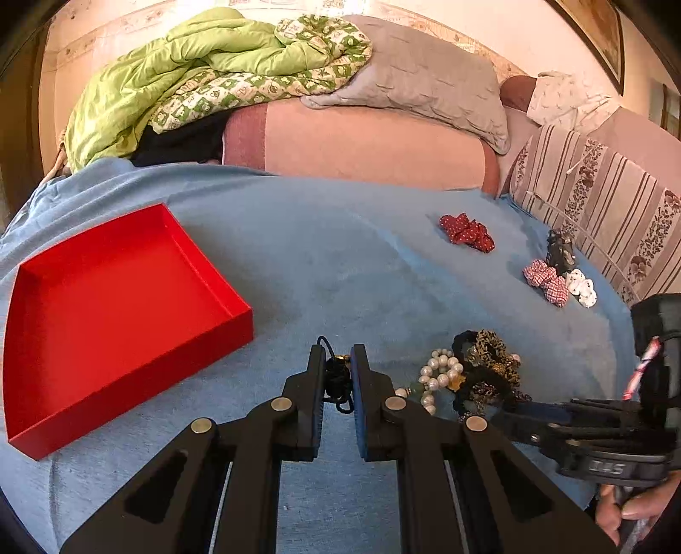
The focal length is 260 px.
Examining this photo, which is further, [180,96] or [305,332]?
[180,96]

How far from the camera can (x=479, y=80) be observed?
0.561 m

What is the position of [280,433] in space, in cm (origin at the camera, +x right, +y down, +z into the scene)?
(-1.7, 4.4, 6.7)

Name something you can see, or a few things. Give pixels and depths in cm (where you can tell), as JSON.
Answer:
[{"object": "gold coin pendant", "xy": [338, 376], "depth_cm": 11.0}, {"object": "green quilt", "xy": [204, 81], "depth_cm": 42.8}, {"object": "open red box", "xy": [106, 307]}, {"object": "striped cushion", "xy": [604, 204]}]

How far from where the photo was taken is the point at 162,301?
203mm

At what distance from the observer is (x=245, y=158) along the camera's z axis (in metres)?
0.518

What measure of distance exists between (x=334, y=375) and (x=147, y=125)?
0.710 metres

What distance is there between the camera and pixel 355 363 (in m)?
0.104

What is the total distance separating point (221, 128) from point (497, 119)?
0.815m

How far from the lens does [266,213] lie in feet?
1.204

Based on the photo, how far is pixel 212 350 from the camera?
0.166m

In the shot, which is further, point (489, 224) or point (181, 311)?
point (489, 224)

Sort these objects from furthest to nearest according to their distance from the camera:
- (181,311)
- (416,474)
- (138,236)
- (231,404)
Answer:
1. (138,236)
2. (181,311)
3. (231,404)
4. (416,474)

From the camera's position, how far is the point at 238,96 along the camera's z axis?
438 mm

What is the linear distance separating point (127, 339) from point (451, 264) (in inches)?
15.08

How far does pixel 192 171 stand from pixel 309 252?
345mm

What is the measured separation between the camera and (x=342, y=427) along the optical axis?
0.502 feet

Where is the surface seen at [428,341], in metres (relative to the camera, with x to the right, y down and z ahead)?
(0.082, 0.052, 0.224)
